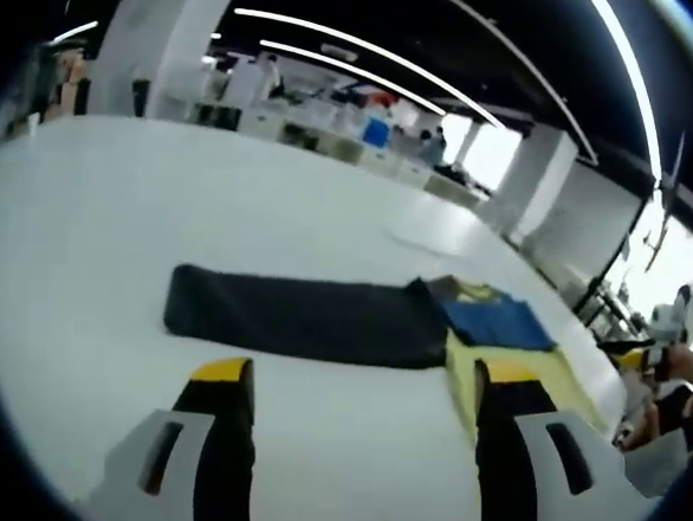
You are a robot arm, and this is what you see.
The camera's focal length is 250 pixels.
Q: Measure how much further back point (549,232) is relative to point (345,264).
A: about 3.20 metres
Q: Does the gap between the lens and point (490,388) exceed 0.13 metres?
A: no
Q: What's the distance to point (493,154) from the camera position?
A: about 4.45 metres
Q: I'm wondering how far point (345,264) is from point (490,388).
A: about 0.30 metres
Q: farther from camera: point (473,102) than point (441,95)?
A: no
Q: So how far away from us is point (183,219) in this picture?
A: about 0.30 metres
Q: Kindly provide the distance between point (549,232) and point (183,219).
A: about 5.20 metres
